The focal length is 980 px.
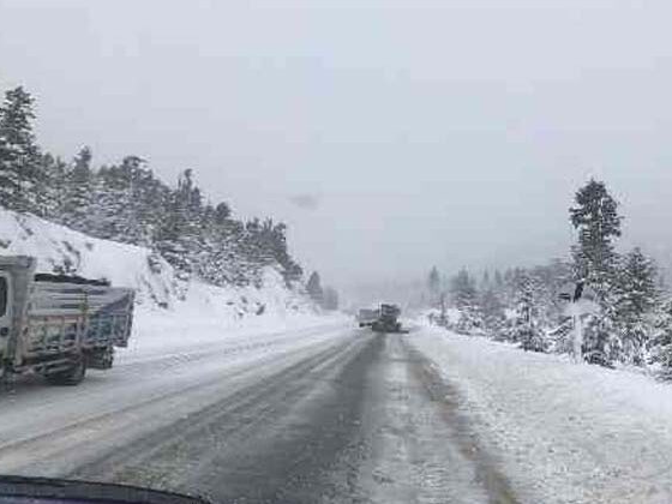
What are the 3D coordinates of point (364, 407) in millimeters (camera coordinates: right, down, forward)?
(486, 2675, 16829)

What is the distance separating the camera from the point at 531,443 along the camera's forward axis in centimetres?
1289

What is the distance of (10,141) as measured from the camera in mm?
60088

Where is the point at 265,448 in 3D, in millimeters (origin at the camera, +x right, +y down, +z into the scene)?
(-818, 2286, 11389)

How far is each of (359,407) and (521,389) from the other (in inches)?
254

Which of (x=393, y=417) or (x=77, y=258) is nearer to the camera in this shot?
(x=393, y=417)

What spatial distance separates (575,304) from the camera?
2840 centimetres

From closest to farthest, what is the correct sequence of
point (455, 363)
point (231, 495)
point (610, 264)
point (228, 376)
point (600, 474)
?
point (231, 495), point (600, 474), point (228, 376), point (455, 363), point (610, 264)

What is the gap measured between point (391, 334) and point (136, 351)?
4414cm

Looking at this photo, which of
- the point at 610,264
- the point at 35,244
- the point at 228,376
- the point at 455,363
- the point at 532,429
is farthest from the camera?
the point at 610,264

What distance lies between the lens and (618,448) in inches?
494

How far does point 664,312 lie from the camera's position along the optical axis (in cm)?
2734

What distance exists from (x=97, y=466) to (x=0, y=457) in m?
1.01

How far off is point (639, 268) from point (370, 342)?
20718mm

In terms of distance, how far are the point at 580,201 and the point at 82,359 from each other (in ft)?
164

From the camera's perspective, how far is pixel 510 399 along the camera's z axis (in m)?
19.6

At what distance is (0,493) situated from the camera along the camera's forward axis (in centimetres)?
334

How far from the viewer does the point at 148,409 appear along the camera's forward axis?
14.5 meters

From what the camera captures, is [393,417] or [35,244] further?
[35,244]

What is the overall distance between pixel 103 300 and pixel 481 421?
8.27 metres

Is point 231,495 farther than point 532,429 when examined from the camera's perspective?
No

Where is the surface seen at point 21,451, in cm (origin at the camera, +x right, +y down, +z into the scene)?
(-324, 206, 1006)

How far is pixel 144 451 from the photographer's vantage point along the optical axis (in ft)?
34.5
